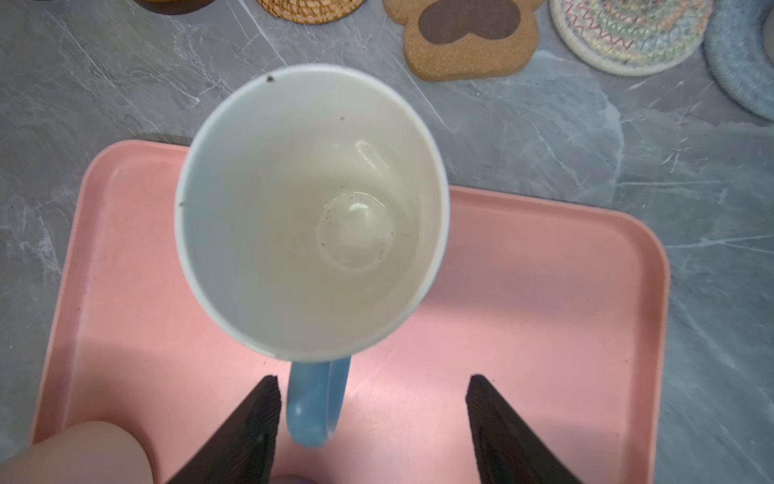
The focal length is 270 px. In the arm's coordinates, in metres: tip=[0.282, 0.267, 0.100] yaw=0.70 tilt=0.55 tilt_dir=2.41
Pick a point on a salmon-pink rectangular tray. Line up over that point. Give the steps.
Salmon-pink rectangular tray: pixel (544, 293)
Spot straight below the gripper: (386, 326)
Error right in the picture ~ 0.102 m
Error up in the picture ~ 0.021 m
Picture right, in the arm's axes = (cos(yaw), sin(yaw)) = (cos(0.70), sin(0.70)) = (0.765, 0.644)
Picture up, in the arm's axes = (-sin(yaw), cos(yaw)) = (-0.644, 0.765)
Move = error right * picture right + error up * picture up = 0.102 * (0.765, 0.644) + 0.021 * (-0.644, 0.765) = (0.065, 0.082) m
Goal = tip + move = (0.282, 0.267) + (0.065, 0.082) = (0.347, 0.349) m
Length of the move = sqrt(0.065**2 + 0.082**2) = 0.105 m
Lined up to begin with (within 0.02 m)? 0.105 >= 0.02, so no
